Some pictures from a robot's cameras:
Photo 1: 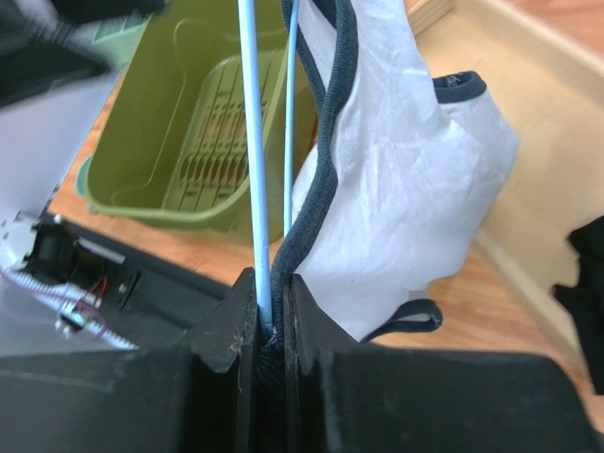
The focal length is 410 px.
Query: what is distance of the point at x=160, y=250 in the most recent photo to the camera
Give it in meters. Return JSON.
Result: {"estimate_m": 0.668}
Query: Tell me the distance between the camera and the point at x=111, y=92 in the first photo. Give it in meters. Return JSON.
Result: {"estimate_m": 0.905}
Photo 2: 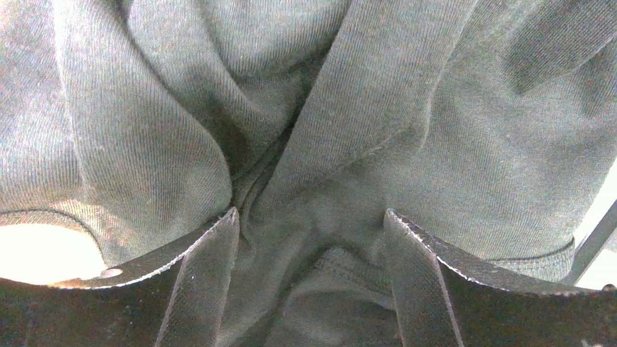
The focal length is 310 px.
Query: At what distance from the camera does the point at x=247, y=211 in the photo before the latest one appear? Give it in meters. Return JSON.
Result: {"estimate_m": 0.475}
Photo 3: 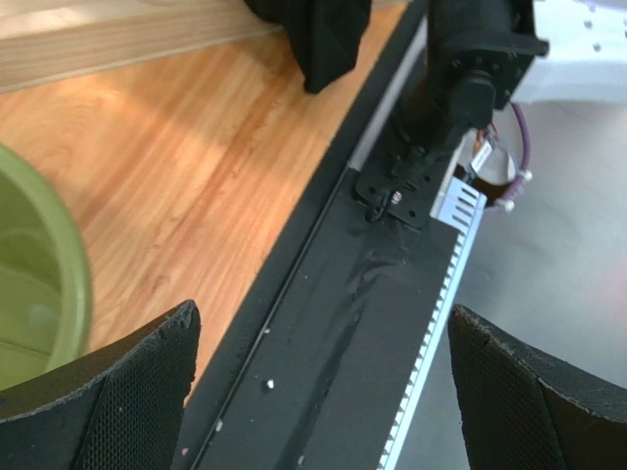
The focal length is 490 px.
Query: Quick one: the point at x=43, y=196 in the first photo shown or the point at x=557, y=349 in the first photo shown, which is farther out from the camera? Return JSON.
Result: {"estimate": "point at x=43, y=196 in the first photo shown"}
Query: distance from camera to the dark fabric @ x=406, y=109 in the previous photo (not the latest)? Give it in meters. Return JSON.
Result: {"estimate_m": 0.113}
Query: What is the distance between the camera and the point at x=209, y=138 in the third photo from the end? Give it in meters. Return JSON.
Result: {"estimate_m": 0.691}
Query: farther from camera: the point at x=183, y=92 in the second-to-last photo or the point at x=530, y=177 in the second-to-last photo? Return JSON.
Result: {"estimate": "point at x=530, y=177 in the second-to-last photo"}
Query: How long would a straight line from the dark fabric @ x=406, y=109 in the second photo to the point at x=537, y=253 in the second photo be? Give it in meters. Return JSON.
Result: {"estimate_m": 0.102}
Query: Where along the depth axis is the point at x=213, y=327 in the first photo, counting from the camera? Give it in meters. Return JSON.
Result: {"estimate_m": 0.087}
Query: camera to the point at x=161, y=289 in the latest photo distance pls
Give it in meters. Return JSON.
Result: {"estimate_m": 0.350}
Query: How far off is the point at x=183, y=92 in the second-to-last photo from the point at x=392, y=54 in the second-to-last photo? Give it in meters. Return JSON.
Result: {"estimate_m": 0.072}
